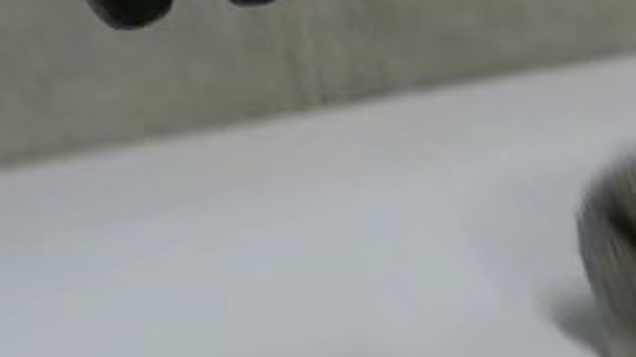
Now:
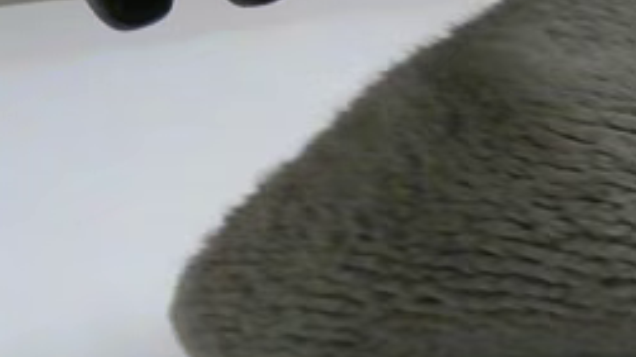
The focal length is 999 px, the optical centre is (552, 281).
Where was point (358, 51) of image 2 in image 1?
[566, 172]
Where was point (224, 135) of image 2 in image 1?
[442, 277]
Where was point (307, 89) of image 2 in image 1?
[521, 219]
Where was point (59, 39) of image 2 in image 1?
[254, 168]
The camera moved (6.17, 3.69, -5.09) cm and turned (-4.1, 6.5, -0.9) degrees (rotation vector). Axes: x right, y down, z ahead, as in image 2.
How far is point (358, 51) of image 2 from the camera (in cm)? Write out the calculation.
Same point in image 1: (566, 172)
Lens distortion: small
With the camera's turn undone = (566, 172) rotated by (4.1, -6.5, 0.9) degrees = (454, 98)
Parallax in x = 454 − 358 = 96 px
Pixels from centre = 454 − 552 = -98 px
Depth = (focal length × move right − pixels from centre × move ahead) ÷ parallax = (999 × 6.17 − (-98) × (-5.09)) ÷ 96 = (6163.83 − 498.82) ÷ 96 = 5665.01 ÷ 96 = 59.0 cm
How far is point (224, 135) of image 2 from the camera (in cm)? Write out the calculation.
Same point in image 1: (442, 277)
Lens distortion: small
With the camera's turn undone = (442, 277) rotated by (4.1, -6.5, 0.9) degrees = (325, 202)
Parallax in x = 325 − 224 = 101 px
Pixels from centre = 325 − 552 = -227 px
Depth = (focal length × move right − pixels from centre × move ahead) ÷ parallax = (999 × 6.17 − (-227) × (-5.09)) ÷ 101 = (6163.83 − 1155.43) ÷ 101 = 5008.4 ÷ 101 = 49.6 cm
